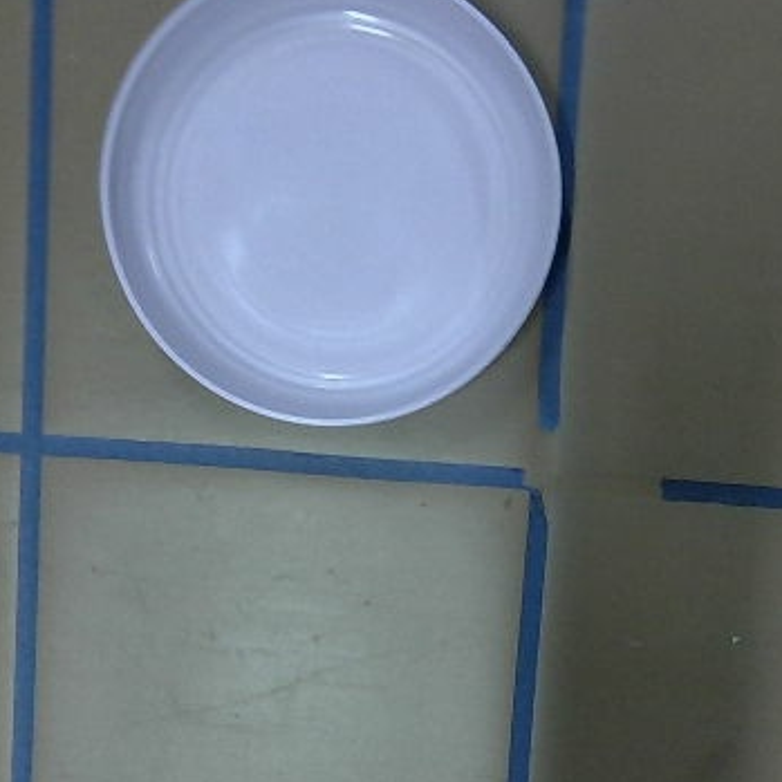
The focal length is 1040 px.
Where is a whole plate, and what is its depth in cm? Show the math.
Pixel: (332, 184)
Opposite edges: (99, 189), (561, 189)
Apparent size = 561 − 99 = 462 px
Actual size ≈ 20.2 cm
Distance from the camera = focal length × actual size ÷ apparent size = 1040 × 20.2 ÷ 462 = 45.5 cm
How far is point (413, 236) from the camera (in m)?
0.468
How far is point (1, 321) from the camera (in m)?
0.481
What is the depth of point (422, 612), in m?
0.493
